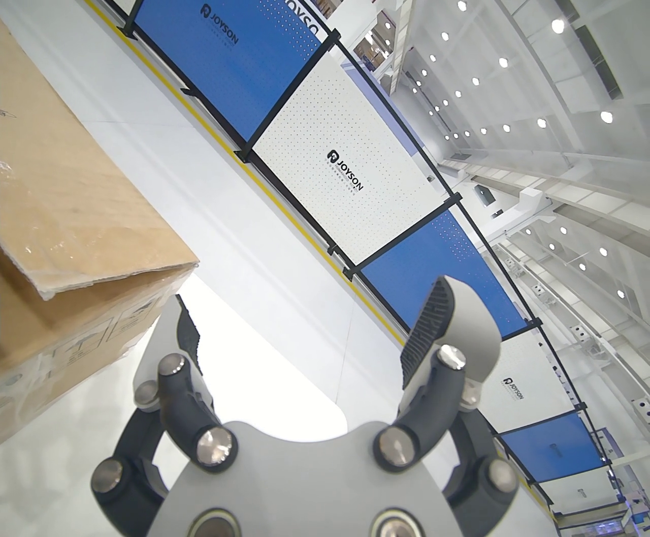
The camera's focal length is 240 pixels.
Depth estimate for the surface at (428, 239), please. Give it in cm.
212.8 centimeters.

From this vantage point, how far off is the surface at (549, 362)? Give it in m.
2.314 meters.

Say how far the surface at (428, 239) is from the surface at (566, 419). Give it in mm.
2663 millimeters.

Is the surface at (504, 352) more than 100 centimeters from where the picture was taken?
Yes.

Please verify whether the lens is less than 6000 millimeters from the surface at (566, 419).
Yes.

